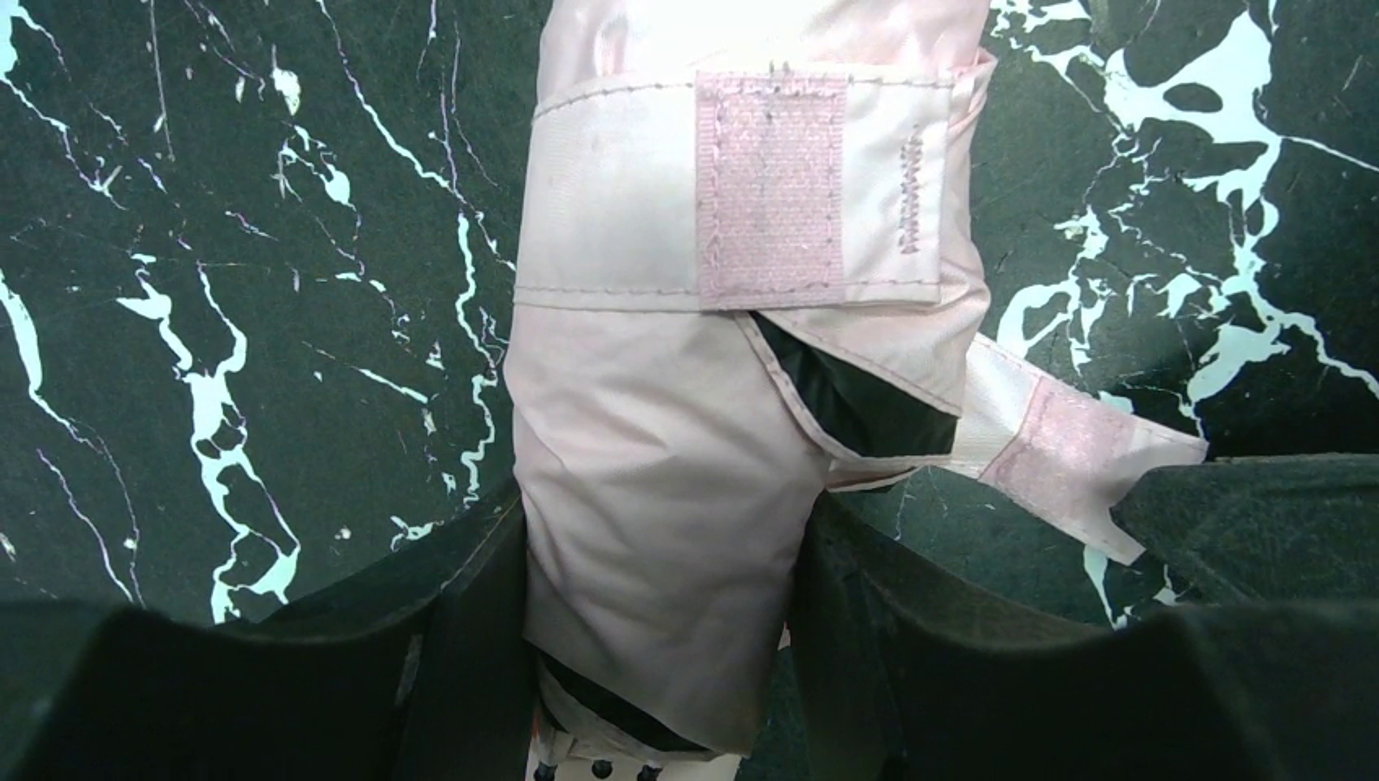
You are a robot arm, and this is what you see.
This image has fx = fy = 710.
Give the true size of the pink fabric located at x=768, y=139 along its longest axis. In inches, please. roughly 1.2 in
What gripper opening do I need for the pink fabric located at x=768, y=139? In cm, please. roughly 1.9 cm
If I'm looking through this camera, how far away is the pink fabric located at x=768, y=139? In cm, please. roughly 9.0 cm
